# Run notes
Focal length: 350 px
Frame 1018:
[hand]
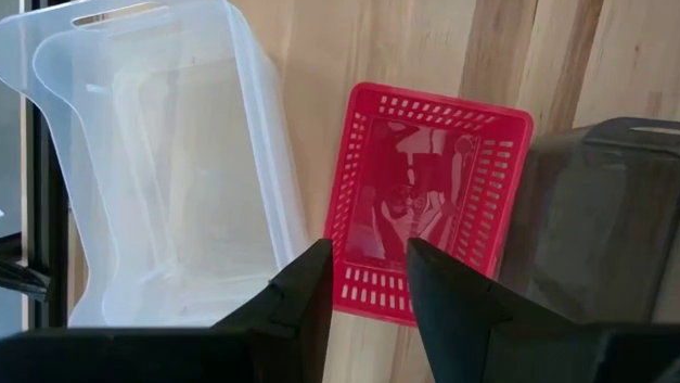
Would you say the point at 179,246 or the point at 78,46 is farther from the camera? The point at 179,246.
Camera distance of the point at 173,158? ~11.6 inches.
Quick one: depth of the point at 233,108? ~11.2 inches.
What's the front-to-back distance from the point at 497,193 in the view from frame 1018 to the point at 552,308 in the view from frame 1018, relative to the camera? ~2.1 inches.
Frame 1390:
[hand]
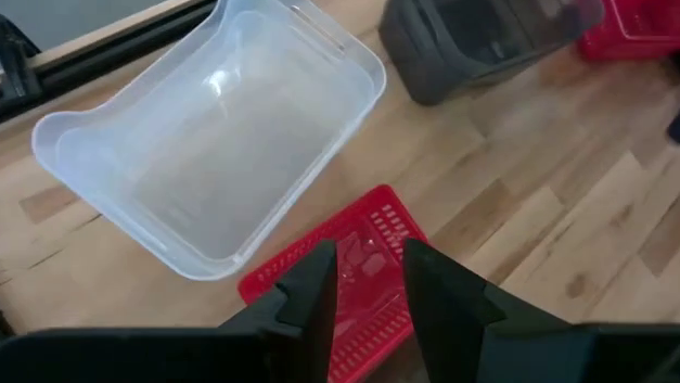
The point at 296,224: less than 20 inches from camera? Yes.
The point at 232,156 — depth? ~13.5 inches.
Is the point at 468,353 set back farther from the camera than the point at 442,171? No.
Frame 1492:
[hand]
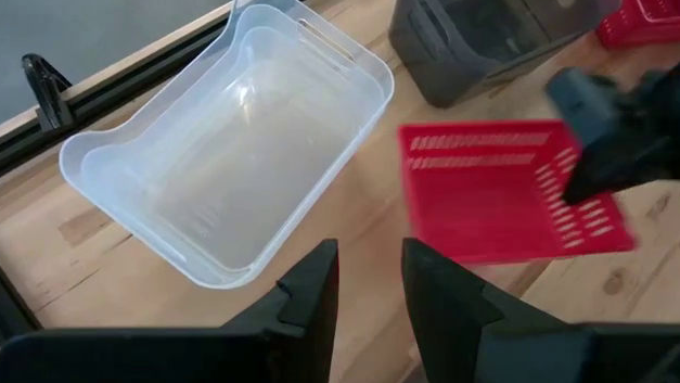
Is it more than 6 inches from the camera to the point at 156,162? Yes.
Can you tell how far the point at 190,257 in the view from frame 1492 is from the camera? ~12.7 inches.
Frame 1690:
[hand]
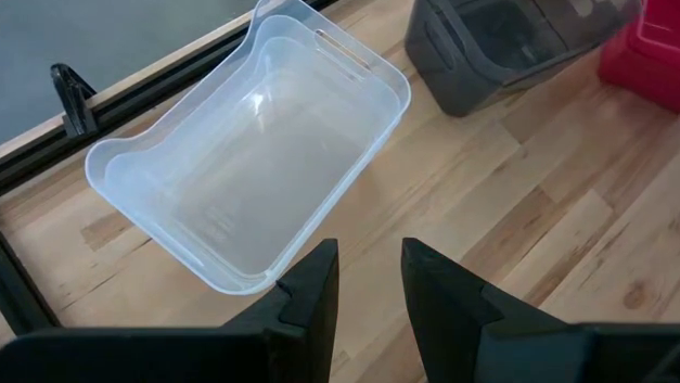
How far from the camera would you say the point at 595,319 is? ~13.9 inches.
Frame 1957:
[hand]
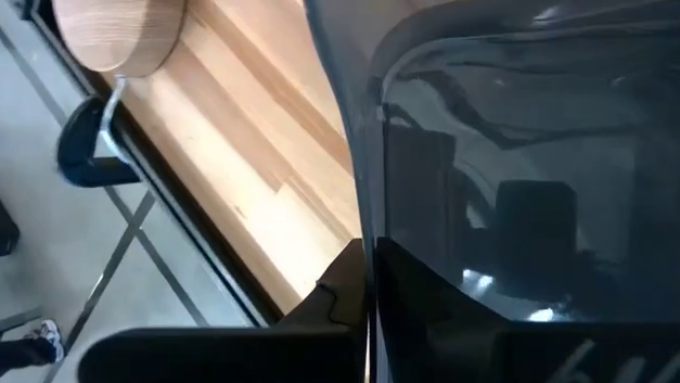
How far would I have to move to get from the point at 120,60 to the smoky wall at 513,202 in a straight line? ~12.0 inches.
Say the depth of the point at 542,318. ~7.5 inches.
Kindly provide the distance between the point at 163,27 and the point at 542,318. ~12.9 inches.
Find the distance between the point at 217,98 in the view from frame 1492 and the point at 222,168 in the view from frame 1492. ~3.0 inches.
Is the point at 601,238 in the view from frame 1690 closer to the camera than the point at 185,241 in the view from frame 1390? No.
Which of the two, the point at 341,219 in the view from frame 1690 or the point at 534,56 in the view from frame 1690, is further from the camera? The point at 534,56 in the view from frame 1690.
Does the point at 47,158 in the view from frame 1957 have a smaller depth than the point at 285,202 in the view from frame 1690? No.
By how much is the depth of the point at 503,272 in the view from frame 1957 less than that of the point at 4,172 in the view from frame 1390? 4.0 inches.
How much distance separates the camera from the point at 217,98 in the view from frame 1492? ~14.3 inches.
